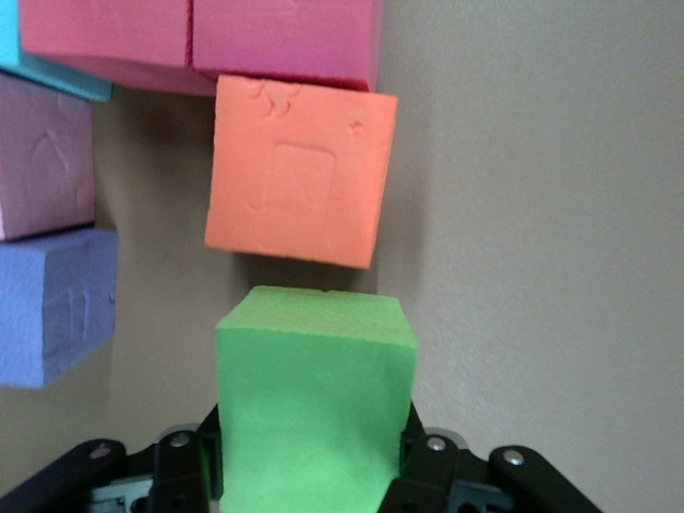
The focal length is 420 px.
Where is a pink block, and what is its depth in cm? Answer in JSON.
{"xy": [44, 155], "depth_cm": 17.2}
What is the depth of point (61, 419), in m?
0.237
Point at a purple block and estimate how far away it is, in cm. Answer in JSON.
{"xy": [52, 305], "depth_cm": 16.7}
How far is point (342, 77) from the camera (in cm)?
13.4
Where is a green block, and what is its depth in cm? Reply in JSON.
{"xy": [313, 401], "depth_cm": 12.3}
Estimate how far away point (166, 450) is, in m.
0.110
